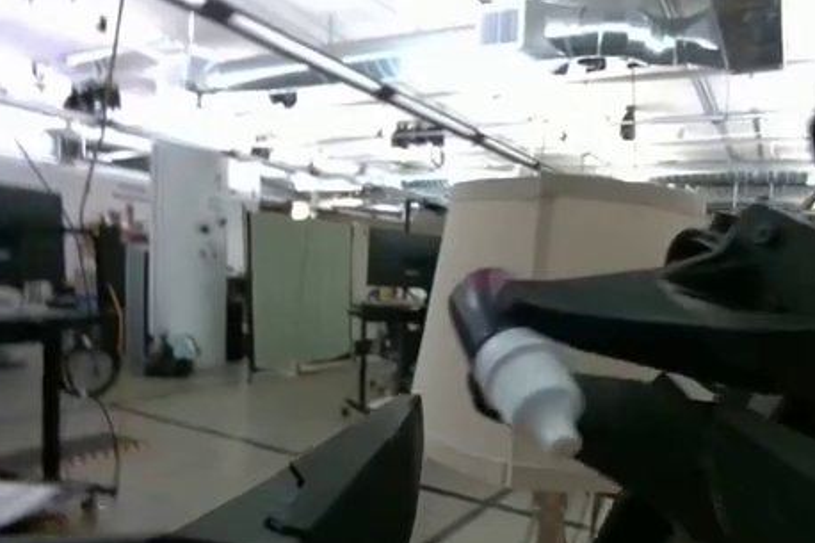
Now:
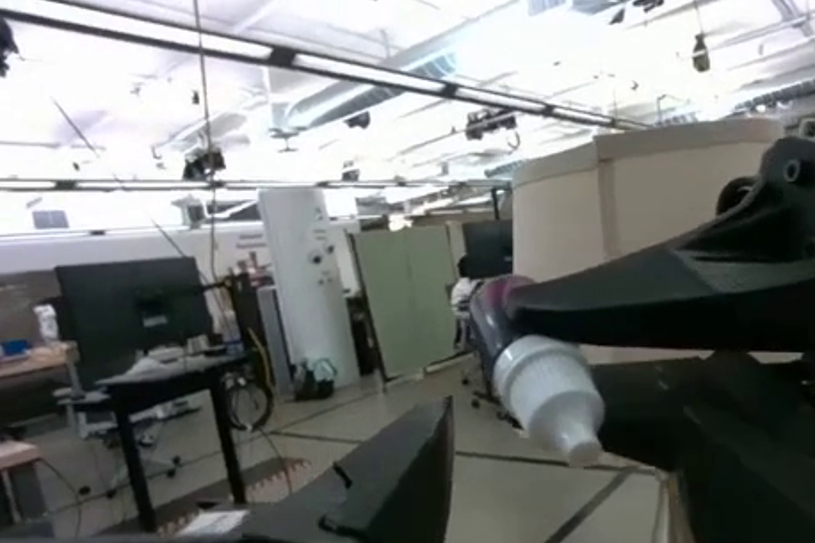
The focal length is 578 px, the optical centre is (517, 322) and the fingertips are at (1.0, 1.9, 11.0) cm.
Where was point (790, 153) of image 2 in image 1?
[762, 219]
